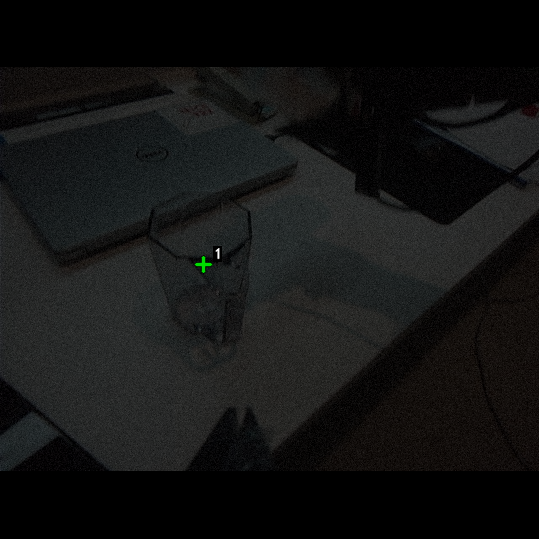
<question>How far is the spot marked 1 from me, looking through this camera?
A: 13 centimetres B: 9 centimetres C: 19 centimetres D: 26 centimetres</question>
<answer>D: 26 centimetres</answer>
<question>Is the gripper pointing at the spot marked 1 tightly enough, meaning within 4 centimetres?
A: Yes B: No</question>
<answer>B: No</answer>
